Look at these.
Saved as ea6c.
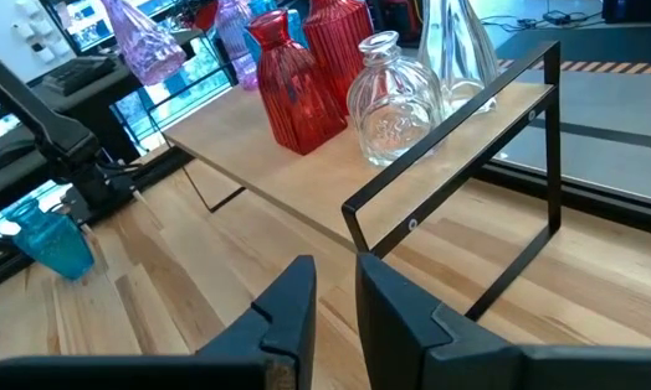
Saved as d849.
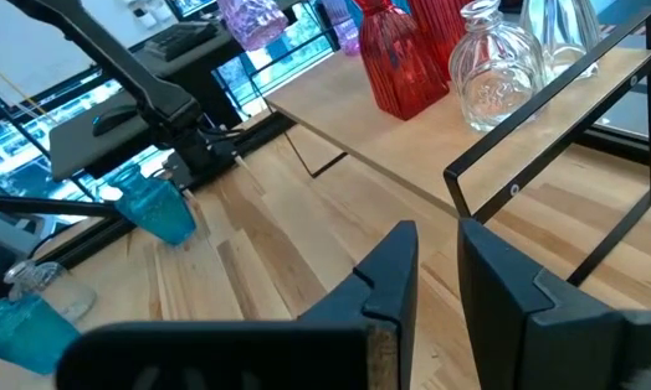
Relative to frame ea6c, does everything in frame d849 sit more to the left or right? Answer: Right.
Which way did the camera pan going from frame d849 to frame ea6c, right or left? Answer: Right.
